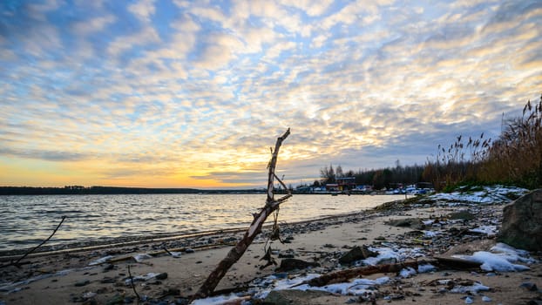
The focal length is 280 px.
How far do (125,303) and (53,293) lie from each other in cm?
162

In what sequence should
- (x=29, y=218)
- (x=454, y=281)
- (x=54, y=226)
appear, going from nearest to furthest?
1. (x=454, y=281)
2. (x=54, y=226)
3. (x=29, y=218)

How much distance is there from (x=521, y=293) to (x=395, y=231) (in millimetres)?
6778

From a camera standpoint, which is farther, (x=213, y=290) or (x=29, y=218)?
(x=29, y=218)

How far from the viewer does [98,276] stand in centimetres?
537

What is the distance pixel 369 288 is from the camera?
3.43 m

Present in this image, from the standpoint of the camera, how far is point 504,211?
16.7 feet

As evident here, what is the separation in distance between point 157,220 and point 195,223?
11.6ft

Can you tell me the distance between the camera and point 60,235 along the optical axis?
526 inches

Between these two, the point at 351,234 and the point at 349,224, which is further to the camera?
the point at 349,224

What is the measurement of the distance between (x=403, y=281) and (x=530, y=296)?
1.25m

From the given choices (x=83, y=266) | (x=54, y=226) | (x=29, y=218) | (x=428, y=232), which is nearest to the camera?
(x=83, y=266)

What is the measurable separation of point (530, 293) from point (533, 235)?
2264 millimetres

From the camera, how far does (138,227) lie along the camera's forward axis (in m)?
16.4

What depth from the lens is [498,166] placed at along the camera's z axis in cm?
1806

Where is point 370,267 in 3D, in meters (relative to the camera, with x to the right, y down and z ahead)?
(1.42, 1.63, 3.93)

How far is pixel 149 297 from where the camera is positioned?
4035 mm

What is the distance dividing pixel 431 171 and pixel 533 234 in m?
26.1

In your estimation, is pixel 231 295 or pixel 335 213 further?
pixel 335 213

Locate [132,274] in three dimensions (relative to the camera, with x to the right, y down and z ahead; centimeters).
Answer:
(-267, 233, 529)

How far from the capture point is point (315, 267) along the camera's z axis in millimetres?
5180

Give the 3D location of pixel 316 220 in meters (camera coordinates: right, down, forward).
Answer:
(2.95, 4.41, 17.77)

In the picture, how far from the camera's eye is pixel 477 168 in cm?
2114
